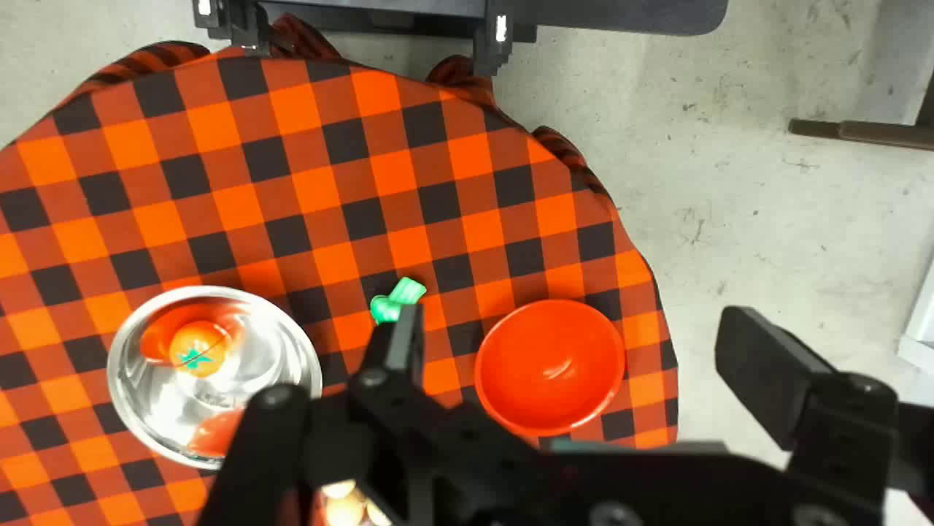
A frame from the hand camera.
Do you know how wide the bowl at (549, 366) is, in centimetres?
Width-wise, the bowl at (549, 366) comes in at 15.9 cm.

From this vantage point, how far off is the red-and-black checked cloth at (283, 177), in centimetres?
The distance from the camera to the red-and-black checked cloth at (283, 177) is 54.1 cm.

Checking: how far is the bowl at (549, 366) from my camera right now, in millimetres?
In this image, the depth of the bowl at (549, 366) is roughly 601 mm.

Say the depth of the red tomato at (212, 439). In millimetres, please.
The red tomato at (212, 439) is at a depth of 578 mm.

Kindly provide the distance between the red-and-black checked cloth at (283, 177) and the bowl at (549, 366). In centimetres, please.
The distance from the red-and-black checked cloth at (283, 177) to the bowl at (549, 366) is 34.9 cm.

